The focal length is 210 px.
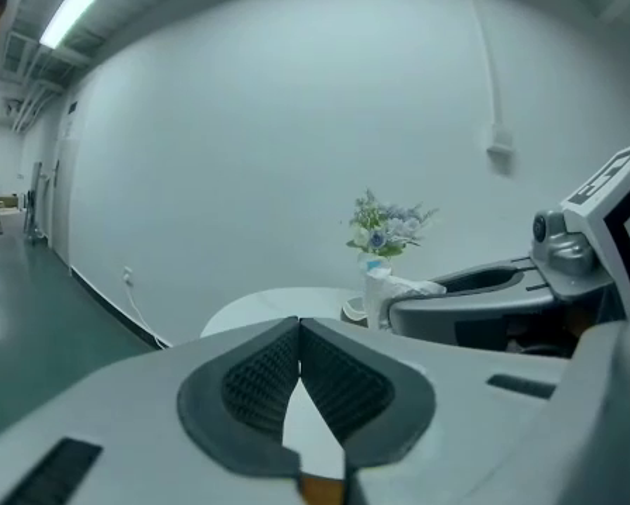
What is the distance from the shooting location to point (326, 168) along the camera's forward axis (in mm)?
716

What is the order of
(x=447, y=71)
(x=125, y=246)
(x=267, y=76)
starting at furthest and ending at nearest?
(x=125, y=246), (x=267, y=76), (x=447, y=71)

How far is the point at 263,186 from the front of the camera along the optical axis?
780 millimetres

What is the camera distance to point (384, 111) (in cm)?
63.7

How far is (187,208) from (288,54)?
851mm

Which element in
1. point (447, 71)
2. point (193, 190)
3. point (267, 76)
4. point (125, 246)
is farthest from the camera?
point (125, 246)

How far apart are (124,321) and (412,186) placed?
1.873 metres

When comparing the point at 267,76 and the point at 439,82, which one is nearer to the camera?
the point at 439,82

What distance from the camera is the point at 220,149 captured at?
80.2 cm

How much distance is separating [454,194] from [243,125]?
0.857m

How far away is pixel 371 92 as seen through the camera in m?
0.632

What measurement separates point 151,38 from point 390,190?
6.573 feet

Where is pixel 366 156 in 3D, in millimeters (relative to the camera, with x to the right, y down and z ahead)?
(183, -326, 680)

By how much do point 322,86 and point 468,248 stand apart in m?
0.796

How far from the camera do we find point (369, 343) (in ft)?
0.262

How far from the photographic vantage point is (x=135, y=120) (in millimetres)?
918

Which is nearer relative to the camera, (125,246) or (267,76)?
(267,76)

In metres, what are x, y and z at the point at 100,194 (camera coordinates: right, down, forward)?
(-1.583, -0.365, 1.086)

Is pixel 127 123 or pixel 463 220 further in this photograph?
pixel 127 123

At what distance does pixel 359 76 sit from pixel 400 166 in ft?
1.262

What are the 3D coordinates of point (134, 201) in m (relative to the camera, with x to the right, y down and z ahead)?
(-1.072, -0.267, 0.982)

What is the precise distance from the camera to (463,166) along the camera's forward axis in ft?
2.017

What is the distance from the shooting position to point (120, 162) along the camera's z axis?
38.99 inches
